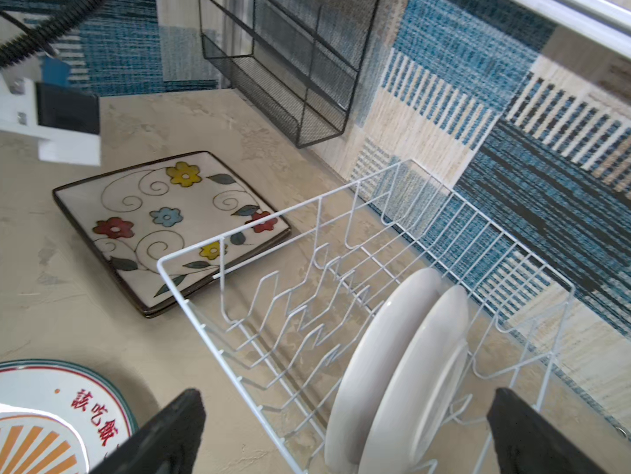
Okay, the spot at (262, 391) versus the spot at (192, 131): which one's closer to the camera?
The spot at (262, 391)
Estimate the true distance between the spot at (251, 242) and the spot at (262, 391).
182 millimeters
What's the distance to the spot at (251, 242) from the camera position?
428 millimeters
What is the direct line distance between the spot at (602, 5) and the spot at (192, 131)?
646 millimeters
